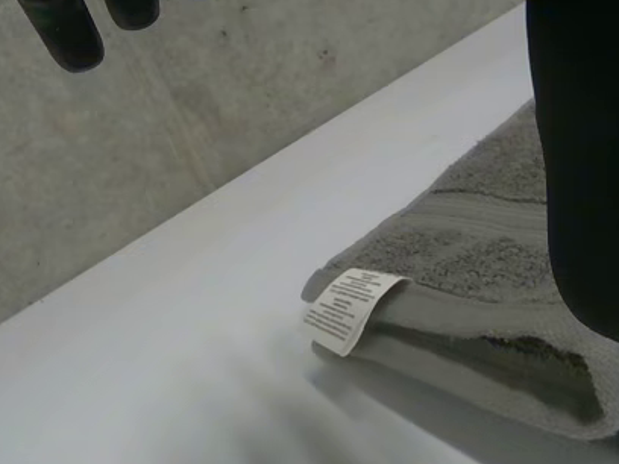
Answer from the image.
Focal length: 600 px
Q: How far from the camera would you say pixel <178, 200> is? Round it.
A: As far as I can tell, pixel <178, 200> is 0.68 m from the camera.
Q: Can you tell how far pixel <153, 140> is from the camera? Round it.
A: The distance from the camera to pixel <153, 140> comes out to 0.66 m.
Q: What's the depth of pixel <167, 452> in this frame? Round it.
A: The distance from the camera to pixel <167, 452> is 0.29 m.
